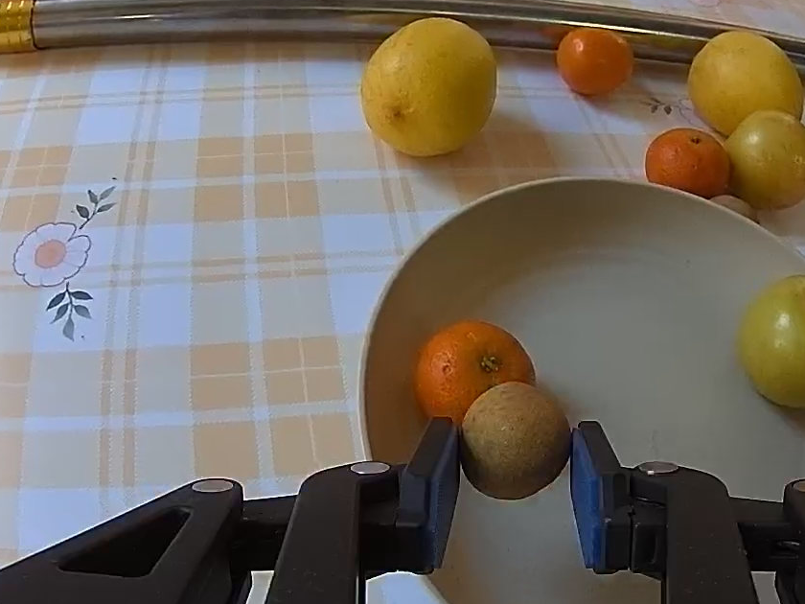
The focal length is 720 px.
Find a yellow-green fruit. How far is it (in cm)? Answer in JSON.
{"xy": [429, 82], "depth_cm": 26.7}
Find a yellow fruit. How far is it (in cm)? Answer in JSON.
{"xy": [775, 160], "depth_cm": 30.3}
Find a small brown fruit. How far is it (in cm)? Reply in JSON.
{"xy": [515, 446], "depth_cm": 14.5}
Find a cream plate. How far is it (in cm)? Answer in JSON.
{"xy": [627, 286], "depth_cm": 26.9}
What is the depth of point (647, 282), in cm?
27.3
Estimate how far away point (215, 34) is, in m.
0.32
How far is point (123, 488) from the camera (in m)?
0.18
